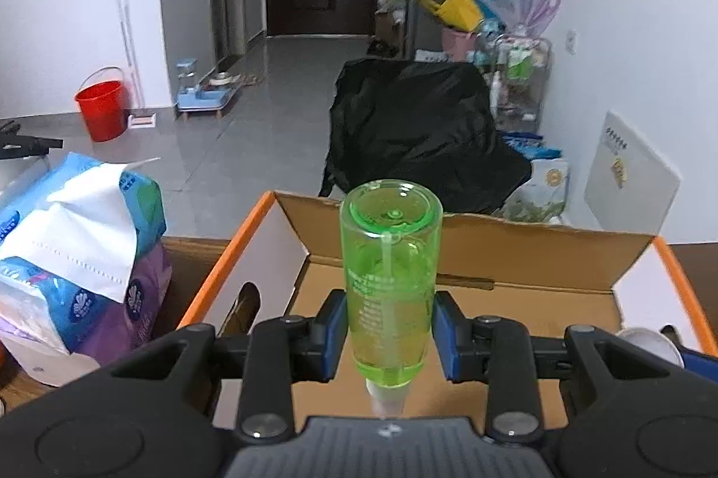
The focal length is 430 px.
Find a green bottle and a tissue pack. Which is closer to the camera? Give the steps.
Green bottle: pixel (391, 266), depth ≈ 12.1 cm
Tissue pack: pixel (66, 248), depth ≈ 20.2 cm
Depths: 12.1 < 20.2
Closer to the camera: green bottle
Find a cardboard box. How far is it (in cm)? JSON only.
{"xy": [555, 266], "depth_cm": 34.3}
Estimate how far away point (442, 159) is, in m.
1.32
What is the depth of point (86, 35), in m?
2.03
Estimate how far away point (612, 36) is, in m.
1.21
